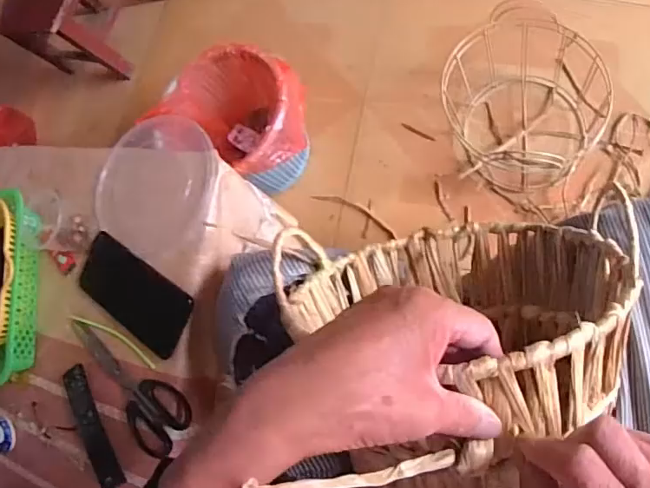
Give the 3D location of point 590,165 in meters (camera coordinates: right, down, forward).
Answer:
(0.457, -0.140, 0.835)

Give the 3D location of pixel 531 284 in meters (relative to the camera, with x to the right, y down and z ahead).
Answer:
(0.198, 0.038, 0.484)

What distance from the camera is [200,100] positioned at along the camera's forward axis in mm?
908

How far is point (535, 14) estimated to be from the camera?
749 mm

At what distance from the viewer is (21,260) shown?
571mm

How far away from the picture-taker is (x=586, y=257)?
16.66 inches

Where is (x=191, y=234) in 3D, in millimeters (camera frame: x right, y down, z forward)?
(-143, -11, 561)

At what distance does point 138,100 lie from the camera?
1173 mm

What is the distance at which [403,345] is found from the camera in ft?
0.835

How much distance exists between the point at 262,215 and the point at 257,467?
43.0 centimetres

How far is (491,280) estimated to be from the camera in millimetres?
509

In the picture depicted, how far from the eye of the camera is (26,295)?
58.6 centimetres

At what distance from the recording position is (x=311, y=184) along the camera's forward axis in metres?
0.998
